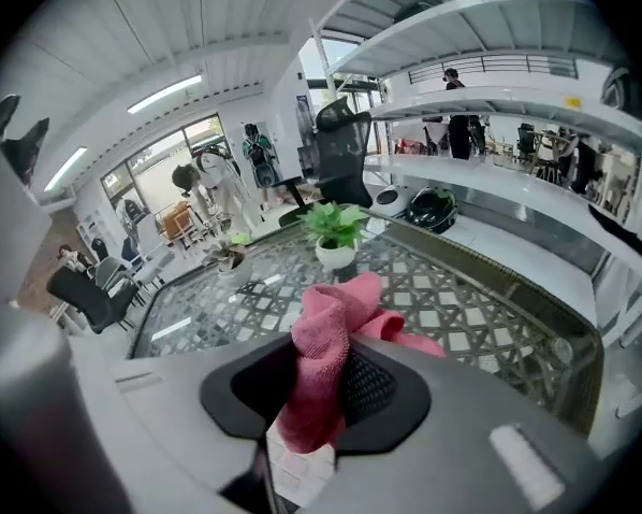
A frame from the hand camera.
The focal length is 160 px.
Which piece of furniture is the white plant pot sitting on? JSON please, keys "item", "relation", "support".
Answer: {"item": "white plant pot", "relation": "on", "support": "glass-topped table"}
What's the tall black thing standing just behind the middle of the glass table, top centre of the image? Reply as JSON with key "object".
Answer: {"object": "office chair"}
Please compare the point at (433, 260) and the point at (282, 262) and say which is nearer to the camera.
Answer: point at (433, 260)
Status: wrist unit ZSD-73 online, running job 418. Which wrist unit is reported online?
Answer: Wrist unit ZSD-73
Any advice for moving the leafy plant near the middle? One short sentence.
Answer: Grip it by the pot rather than the leaves and keep it upright so soil doesn't spill.
